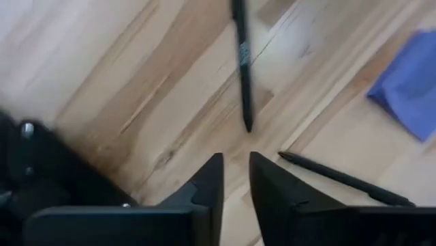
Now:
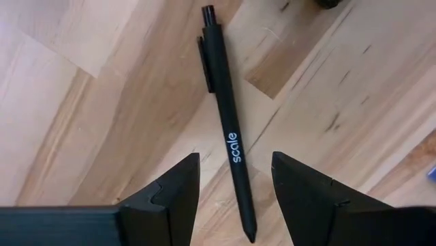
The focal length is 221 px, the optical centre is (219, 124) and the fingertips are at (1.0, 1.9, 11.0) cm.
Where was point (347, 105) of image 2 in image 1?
[314, 39]
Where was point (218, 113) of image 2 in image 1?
[235, 35]
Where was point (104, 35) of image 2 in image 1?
out of view
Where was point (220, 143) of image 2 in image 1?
[233, 57]
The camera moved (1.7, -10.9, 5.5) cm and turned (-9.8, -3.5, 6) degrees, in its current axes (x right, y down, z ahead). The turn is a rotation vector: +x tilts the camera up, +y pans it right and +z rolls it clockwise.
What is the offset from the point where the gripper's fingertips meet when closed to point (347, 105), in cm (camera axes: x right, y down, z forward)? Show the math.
Same point in image 1: (314, 39)
Lens distortion: small
Without the rotation = (314, 39) rotated by (9.8, 3.5, -6) degrees = (327, -23)
Disparity in y = -23 - 105 = -128 px
Pixels from centre = -23 - 124 = -147 px
Depth = (focal length · move down - pixels from centre · move ahead) / disparity = (221 · (-10.9) - (-147) · 5.5) / (-128) = (-2408.9 - (-808.5)) / (-128) = -1600.4 / (-128) = 12.5 cm
Right of the camera = (x - centre x) · depth / focal length = (347 - 219) · 12.5 / 221 = 7.2 cm
Down from the camera = (y - centre y) · depth / focal length = (105 - 124) · 12.5 / 221 = -1.1 cm
Offset = (right, down, depth) - fingertips = (7.2, -1.1, 12.5) - (1.0, 1.9, 11.0) = (6.2, -3.0, 1.5) cm
Would the fingertips close on that exact spot? no
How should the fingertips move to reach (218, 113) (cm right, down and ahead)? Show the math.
Same point in image 1: (235, 35)
Lens distortion: small
Without the rotation = (235, 35) rotated by (9.8, 3.5, -6) degrees = (238, -15)
Disparity in y = -15 - 113 = -128 px
Pixels from centre = -15 - 124 = -139 px
Depth = (focal length · move down - pixels from centre · move ahead) / disparity = (221 · (-10.9) - (-139) · 5.5) / (-128) = (-2408.9 - (-764.5)) / (-128) = -1644.4 / (-128) = 12.8 cm
Right of the camera = (x - centre x) · depth / focal length = (218 - 219) · 12.8 / 221 = -0.1 cm
Down from the camera = (y - centre y) · depth / focal length = (113 - 124) · 12.8 / 221 = -0.6 cm
Offset = (right, down, depth) - fingertips = (-0.1, -0.6, 12.8) - (1.0, 1.9, 11.0) = (-1.1, -2.5, 1.8) cm
Would the fingertips close on that exact spot? no
